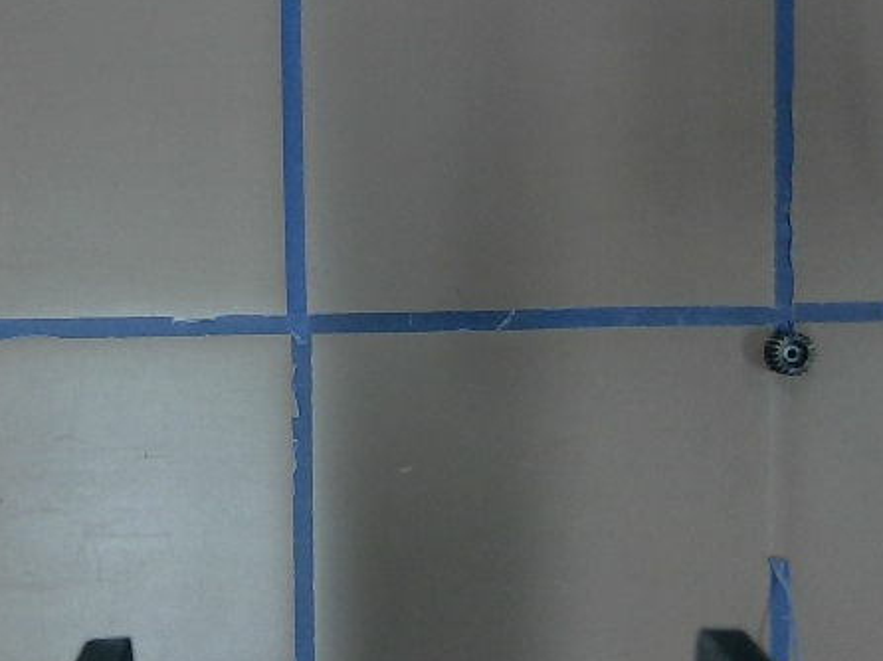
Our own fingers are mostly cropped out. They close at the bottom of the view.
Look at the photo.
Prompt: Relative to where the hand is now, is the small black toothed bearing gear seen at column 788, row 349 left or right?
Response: Right.

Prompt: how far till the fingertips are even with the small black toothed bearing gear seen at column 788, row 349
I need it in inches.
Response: 11.8 in.

